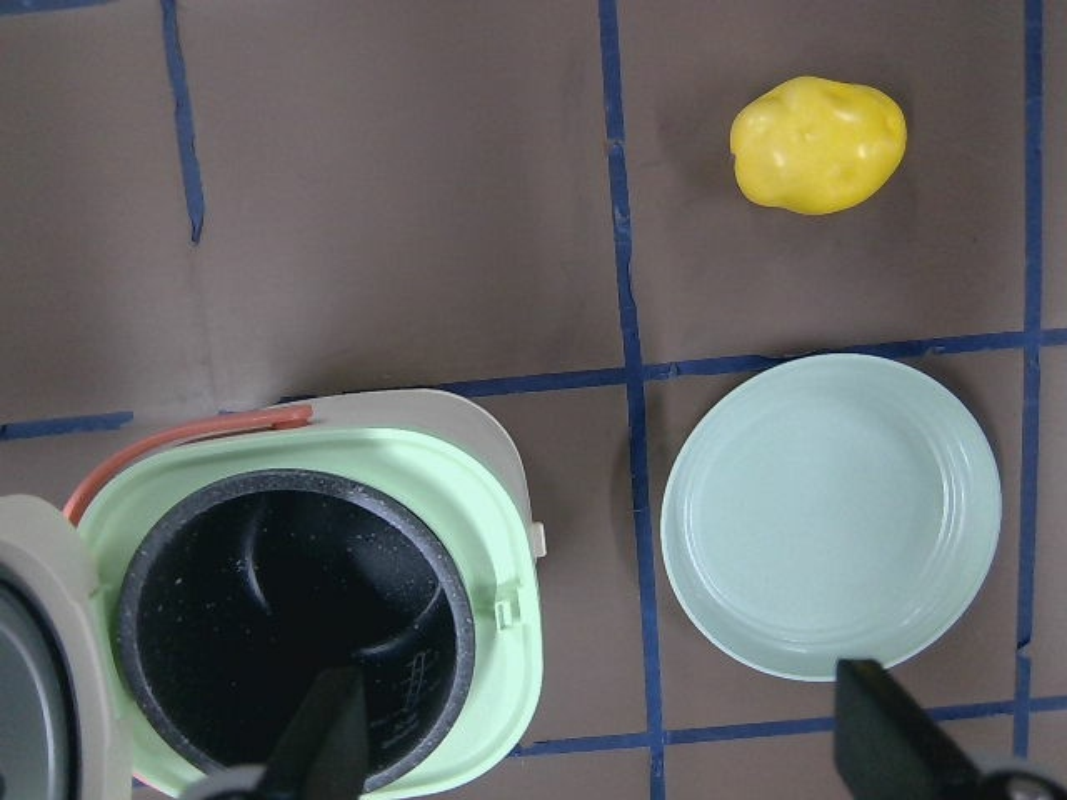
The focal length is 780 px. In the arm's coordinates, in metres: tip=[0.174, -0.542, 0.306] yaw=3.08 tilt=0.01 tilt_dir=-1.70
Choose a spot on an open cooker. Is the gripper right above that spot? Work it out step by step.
Open cooker: pixel (300, 617)
Spot straight below the gripper: (558, 446)
Gap right in the image ≈ -0.133 m
Gap up in the image ≈ -0.072 m
Image right, in the arm's axes = (cos(yaw), sin(yaw)) = (cos(3.08), sin(3.08)) = (-0.998, 0.062)
Image up, in the arm's axes = (-sin(yaw), cos(yaw)) = (-0.062, -0.998)
Move = gap right × image right + gap up × image up = -0.133 × (-0.998, 0.062) + (-0.072) × (-0.062, -0.998) = (0.137, 0.064) m
Goal = tip + move = (0.174, -0.542) + (0.137, 0.064) = (0.311, -0.478) m
Distance to move = √(0.137² + 0.064²) = 0.151 m
Lined up (within 0.02 m)? 0.151 ≥ 0.02, so no
